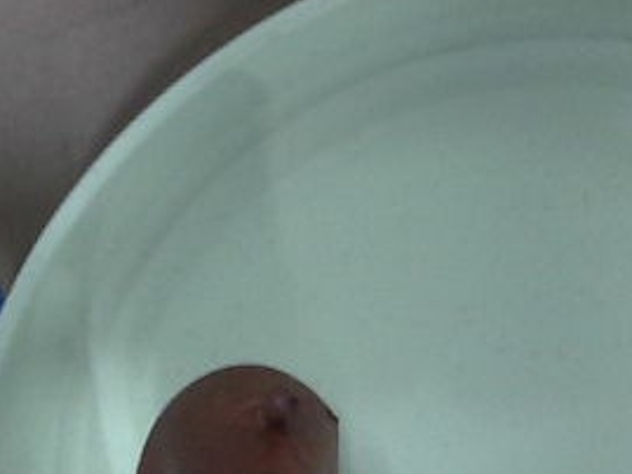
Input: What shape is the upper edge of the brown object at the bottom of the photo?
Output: Its upper edge is rounded, like a dome.
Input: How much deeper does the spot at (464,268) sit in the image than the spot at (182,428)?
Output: I'd say 36mm.
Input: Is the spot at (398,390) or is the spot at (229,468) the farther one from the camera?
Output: I'd go with the spot at (398,390).
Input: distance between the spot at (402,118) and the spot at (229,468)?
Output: Estimated: 71mm.
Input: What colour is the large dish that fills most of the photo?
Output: Pale green
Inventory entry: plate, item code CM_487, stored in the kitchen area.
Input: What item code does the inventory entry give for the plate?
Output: The item code given for the plate is CM_487.
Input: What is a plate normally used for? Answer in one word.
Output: Eating
